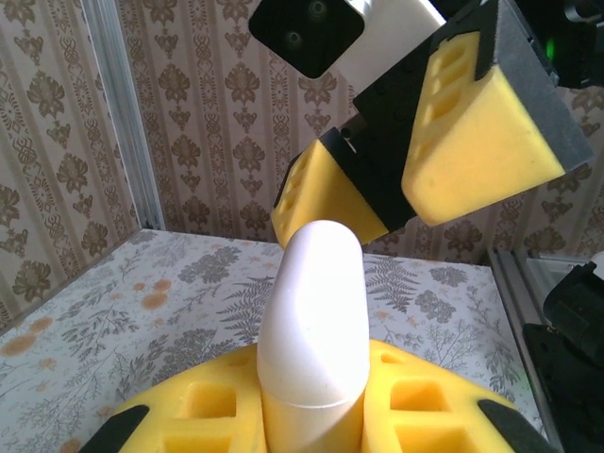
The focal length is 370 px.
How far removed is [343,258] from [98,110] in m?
0.778

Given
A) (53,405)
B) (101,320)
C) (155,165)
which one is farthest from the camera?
(155,165)

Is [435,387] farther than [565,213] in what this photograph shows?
No

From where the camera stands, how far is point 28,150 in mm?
579

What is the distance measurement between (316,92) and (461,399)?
0.641m

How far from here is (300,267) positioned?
0.075 meters

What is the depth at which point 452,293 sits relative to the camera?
58.3cm

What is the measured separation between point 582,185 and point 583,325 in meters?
0.361

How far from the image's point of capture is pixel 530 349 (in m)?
0.466

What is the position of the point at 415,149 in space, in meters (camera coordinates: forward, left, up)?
(0.101, -0.030, 0.021)

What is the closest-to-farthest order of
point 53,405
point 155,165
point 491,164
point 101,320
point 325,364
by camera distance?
point 325,364, point 491,164, point 53,405, point 101,320, point 155,165

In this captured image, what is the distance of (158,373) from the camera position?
0.458 meters

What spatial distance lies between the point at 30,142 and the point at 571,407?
2.677ft

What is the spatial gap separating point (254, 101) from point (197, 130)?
141 mm

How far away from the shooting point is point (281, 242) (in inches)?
5.83

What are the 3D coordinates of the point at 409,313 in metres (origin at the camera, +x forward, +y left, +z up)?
(0.545, -0.154, -0.129)

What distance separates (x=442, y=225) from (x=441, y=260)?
0.258 ft

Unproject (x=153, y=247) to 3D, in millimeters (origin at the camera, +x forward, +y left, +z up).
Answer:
(733, 304, -41)

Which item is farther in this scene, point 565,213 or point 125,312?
point 565,213

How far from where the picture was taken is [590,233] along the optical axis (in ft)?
2.085

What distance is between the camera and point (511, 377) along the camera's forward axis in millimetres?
439

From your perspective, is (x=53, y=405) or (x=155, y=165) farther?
(x=155, y=165)

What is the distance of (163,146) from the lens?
0.778 metres
